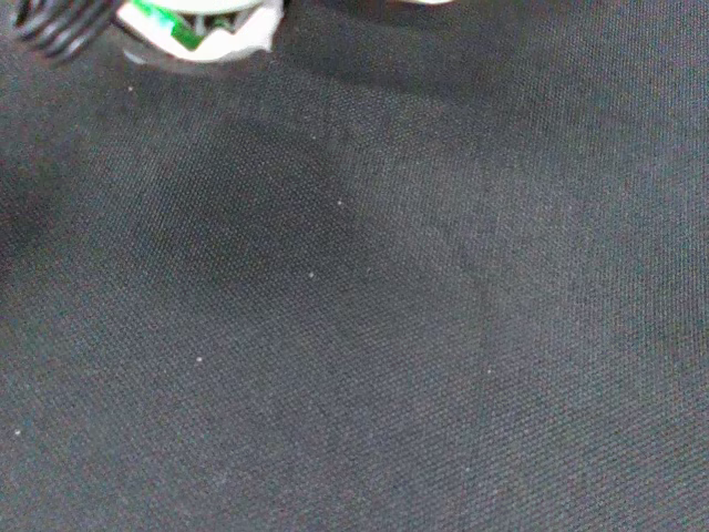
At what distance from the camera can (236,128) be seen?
13.3 centimetres

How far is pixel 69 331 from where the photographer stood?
114mm

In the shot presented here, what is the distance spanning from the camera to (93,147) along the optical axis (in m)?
0.13

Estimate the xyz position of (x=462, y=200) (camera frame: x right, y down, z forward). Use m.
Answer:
(0.020, -0.013, 0.128)

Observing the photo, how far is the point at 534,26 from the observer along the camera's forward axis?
0.15 metres

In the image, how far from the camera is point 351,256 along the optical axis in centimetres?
12.2

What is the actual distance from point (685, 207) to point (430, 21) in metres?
0.07

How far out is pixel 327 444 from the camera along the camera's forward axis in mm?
107

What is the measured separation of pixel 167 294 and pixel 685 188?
0.323 feet

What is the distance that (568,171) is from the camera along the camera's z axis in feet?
0.43

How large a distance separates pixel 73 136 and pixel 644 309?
0.11m

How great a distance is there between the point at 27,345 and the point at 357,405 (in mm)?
55

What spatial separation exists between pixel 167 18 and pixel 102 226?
46mm

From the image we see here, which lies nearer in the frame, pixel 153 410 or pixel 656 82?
pixel 153 410

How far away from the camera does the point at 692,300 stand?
12.1 centimetres

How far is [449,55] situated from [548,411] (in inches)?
3.01

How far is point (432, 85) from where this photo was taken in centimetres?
14.0

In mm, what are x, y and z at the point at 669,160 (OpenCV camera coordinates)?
(61, -21, 134)

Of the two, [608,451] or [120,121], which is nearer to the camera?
[608,451]

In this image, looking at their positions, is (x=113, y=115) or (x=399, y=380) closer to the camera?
(x=399, y=380)

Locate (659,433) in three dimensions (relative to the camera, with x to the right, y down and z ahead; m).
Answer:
(0.049, 0.027, 0.110)
